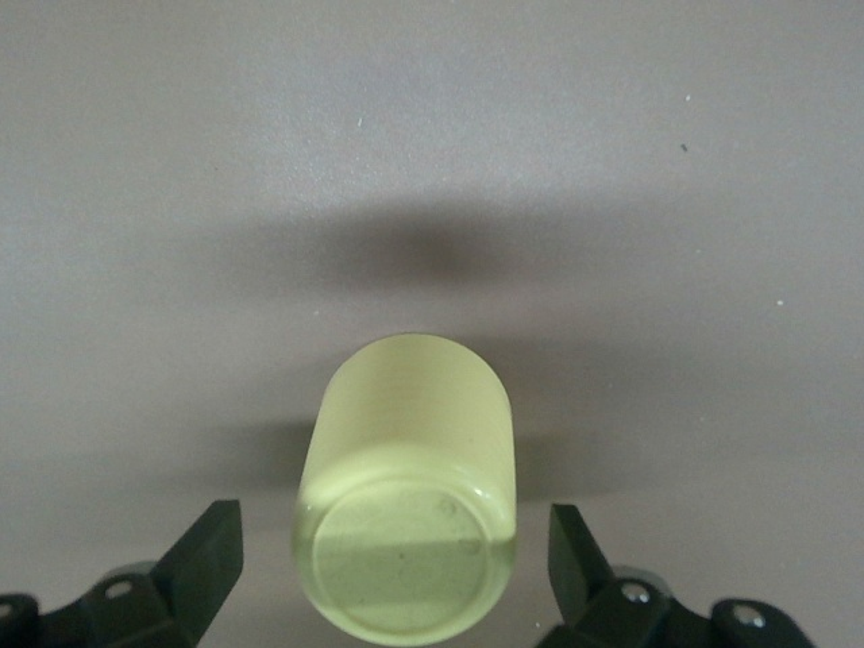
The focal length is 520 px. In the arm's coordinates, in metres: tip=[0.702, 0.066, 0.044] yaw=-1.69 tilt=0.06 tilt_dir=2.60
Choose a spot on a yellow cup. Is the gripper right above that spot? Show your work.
Yellow cup: pixel (407, 513)
Spot straight below the gripper: (400, 516)
Gap right in the image ≈ 0.005 m
Gap up in the image ≈ 0.025 m
Image right, in the arm's axes = (cos(yaw), sin(yaw)) = (cos(-1.69), sin(-1.69)) = (-0.119, -0.993)
Image up, in the arm's axes = (-sin(yaw), cos(yaw)) = (0.993, -0.119)
Move = gap right × image right + gap up × image up = 0.005 × (-0.119, -0.993) + 0.025 × (0.993, -0.119) = (0.024, -0.008) m
Target = tip + move = (0.702, 0.066) + (0.024, -0.008) = (0.726, 0.058) m
Length of the move = √(0.024² + (-0.008)²) = 0.025 m
Lined up (within 0.02 m)? 0.025 ≥ 0.02, so no
